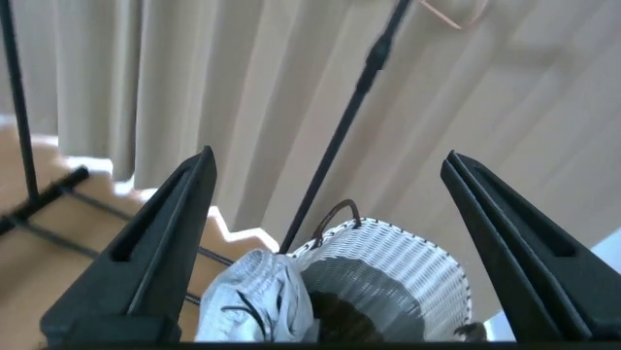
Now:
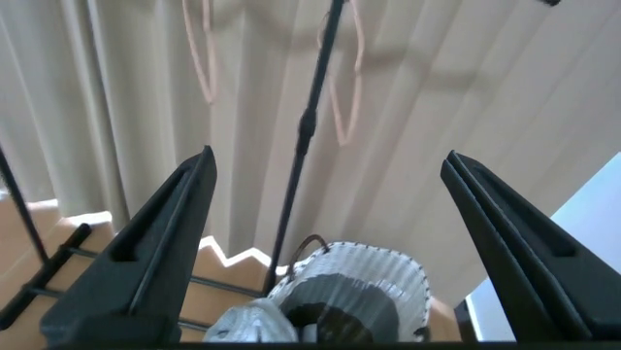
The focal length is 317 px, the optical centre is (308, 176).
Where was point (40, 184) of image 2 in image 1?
[44, 116]
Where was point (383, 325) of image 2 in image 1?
[401, 329]
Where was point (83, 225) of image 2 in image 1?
[81, 166]
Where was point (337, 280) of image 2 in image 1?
[356, 268]
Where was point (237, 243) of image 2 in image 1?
[244, 219]
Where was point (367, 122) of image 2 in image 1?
[421, 94]
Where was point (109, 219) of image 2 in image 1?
[110, 168]
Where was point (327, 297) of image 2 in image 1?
[340, 287]
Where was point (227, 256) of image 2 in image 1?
[231, 230]
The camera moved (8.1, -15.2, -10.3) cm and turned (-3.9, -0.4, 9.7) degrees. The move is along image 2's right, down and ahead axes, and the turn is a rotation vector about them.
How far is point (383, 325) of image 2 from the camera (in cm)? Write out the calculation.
Match in image 1: (401, 329)
Lens distortion: small
Without the rotation = (401, 329) rotated by (3.9, 0.4, -9.7) degrees = (423, 286)
Parallax in x = 423 − 383 = 40 px
Pixels from centre = 423 − 308 = 115 px
Depth = (focal length × move right − pixels from centre × move ahead) / parallax = (317 × 8.1 − 115 × (-10.3)) / 40 = (2567.7 − (-1184.5)) / 40 = 3752.2 / 40 = 93.8 cm
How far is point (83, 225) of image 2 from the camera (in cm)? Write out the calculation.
Match in image 1: (81, 166)
Lens distortion: small
Without the rotation = (81, 166) rotated by (3.9, 0.4, -9.7) degrees = (84, 183)
Parallax in y = 183 − 225 = -42 px
Pixels from centre = 183 − 176 = 7 px
Depth = (focal length × move down − pixels from centre × move ahead) / parallax = (317 × (-15.2) − 7 × (-10.3)) / (-42) = (-4818.4 − (-72.1)) / (-42) = -4746.3 / (-42) = 113.0 cm
